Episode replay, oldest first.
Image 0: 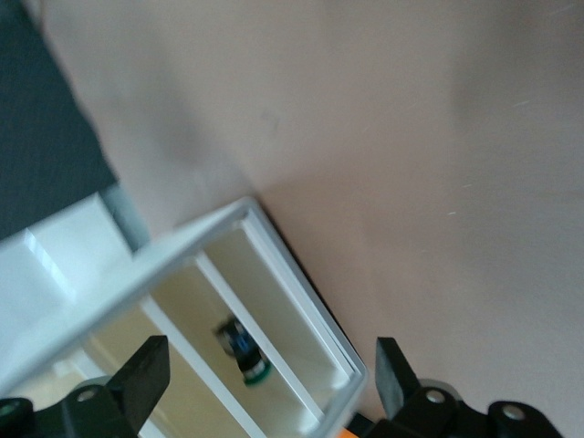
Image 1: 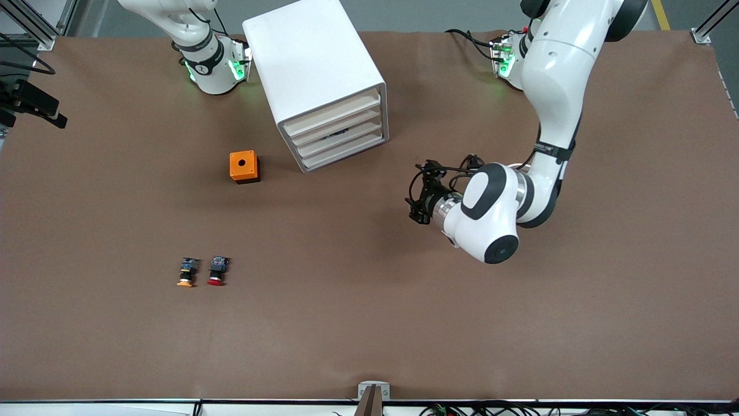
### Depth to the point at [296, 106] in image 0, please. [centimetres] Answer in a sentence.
In camera coordinates, the point at [296, 106] in image 0 has a depth of 28.8 centimetres.

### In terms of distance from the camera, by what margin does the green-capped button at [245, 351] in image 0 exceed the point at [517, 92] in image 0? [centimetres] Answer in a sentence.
With the point at [517, 92] in image 0 set to zero depth, the green-capped button at [245, 351] in image 0 sits at 22.3 centimetres.

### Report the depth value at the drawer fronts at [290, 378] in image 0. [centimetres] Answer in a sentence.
The depth at the drawer fronts at [290, 378] in image 0 is 40.5 centimetres.

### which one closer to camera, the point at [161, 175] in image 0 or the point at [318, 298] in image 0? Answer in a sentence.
Out of the point at [161, 175] in image 0 and the point at [318, 298] in image 0, closest to the camera is the point at [318, 298] in image 0.

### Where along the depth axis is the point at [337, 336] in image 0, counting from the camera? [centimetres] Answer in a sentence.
Looking through the camera, the point at [337, 336] in image 0 is about 44.4 centimetres away.

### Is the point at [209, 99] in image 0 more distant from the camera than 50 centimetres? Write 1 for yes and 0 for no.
0

